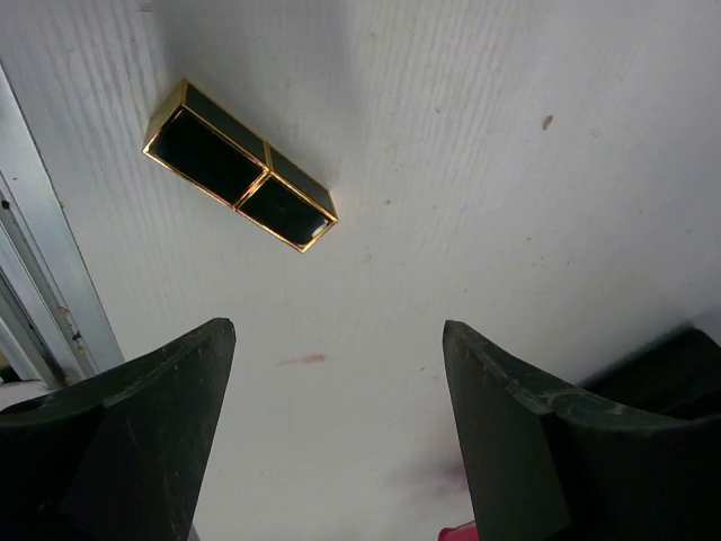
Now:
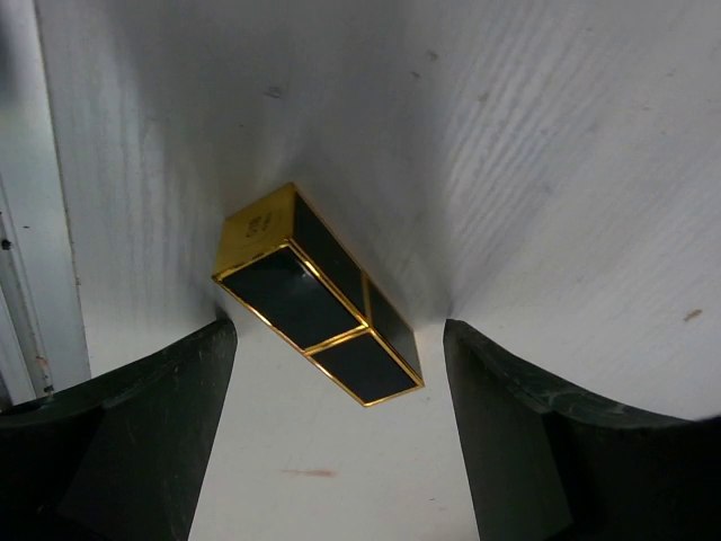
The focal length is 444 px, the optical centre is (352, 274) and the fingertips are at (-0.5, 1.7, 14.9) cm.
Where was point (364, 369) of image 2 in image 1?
[285, 213]
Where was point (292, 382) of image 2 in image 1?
[253, 263]
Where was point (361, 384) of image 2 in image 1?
[288, 229]
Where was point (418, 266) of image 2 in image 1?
[305, 127]
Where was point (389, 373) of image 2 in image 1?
[306, 213]
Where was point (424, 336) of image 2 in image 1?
[339, 193]
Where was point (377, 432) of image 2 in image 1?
[343, 301]
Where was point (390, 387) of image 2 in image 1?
[312, 226]
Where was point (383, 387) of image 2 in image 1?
[307, 227]
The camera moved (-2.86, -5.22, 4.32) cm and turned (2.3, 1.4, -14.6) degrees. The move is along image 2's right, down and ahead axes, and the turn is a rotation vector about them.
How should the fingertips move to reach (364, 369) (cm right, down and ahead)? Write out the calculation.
Same point in image 1: (285, 213)
Lens distortion: small
Corrected for the turn = (285, 213) rotated by (-2.3, -1.4, 14.6) degrees = (290, 214)
Disparity in y = 214 - 369 = -155 px
Pixels from centre = 214 - 274 = -60 px
Depth = (focal length × move down - pixels from centre × move ahead) / disparity = (444 × (-5.22) - (-60) × 4.32) / (-155) = (-2317.68 - (-259.2)) / (-155) = -2058.48 / (-155) = 13.3 cm
Right of the camera = (x - centre x) × depth / focal length = (364 - 352) × 13.3 / 444 = 0.4 cm
Down from the camera = (y - centre y) × depth / focal length = (369 - 274) × 13.3 / 444 = 2.8 cm
From the fingertips = (right, down, depth) - fingertips = (0.4, 2.8, 13.3) - (-0.5, 1.7, 14.9) = (0.9, 1.1, -1.6) cm
Would the fingertips close on that exact spot? yes
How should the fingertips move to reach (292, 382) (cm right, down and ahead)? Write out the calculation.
Same point in image 1: (253, 263)
Lens distortion: small
Corrected for the turn = (253, 263) rotated by (-2.3, -1.4, 14.6) degrees = (246, 255)
Disparity in y = 255 - 382 = -127 px
Pixels from centre = 255 - 274 = -19 px
Depth = (focal length × move down - pixels from centre × move ahead) / disparity = (444 × (-5.22) - (-19) × 4.32) / (-127) = (-2317.68 - (-82.08)) / (-127) = -2235.6 / (-127) = 17.6 cm
Right of the camera = (x - centre x) × depth / focal length = (292 - 352) × 17.6 / 444 = -2.4 cm
Down from the camera = (y - centre y) × depth / focal length = (382 - 274) × 17.6 / 444 = 4.3 cm
From the fingertips = (right, down, depth) - fingertips = (-2.4, 4.3, 17.6) - (-0.5, 1.7, 14.9) = (-1.9, 2.6, 2.7) cm
Would the fingertips close on that exact spot? no
